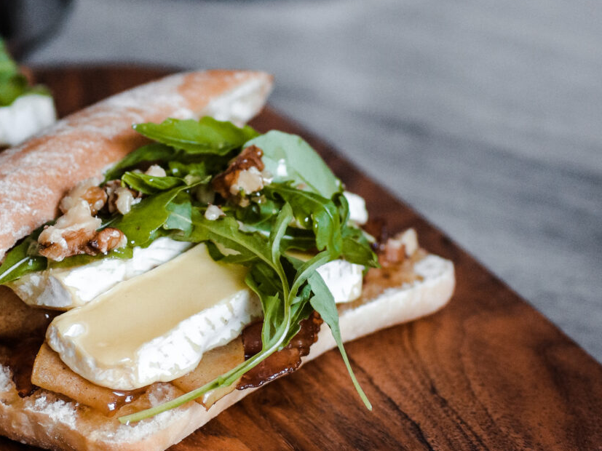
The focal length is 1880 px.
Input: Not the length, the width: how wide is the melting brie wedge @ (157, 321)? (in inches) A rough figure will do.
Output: Around 1 in, I'd say.
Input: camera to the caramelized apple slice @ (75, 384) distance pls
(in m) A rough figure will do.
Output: 0.41 m or so.
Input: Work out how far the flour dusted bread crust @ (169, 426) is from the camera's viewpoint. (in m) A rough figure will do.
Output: Maybe 0.41 m.
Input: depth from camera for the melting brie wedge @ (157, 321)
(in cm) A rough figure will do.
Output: It's 41 cm away.
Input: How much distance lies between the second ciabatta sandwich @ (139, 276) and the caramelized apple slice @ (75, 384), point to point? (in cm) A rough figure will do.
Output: Straight line: 3 cm.
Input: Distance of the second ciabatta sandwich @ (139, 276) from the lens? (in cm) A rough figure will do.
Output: I'd estimate 42 cm.
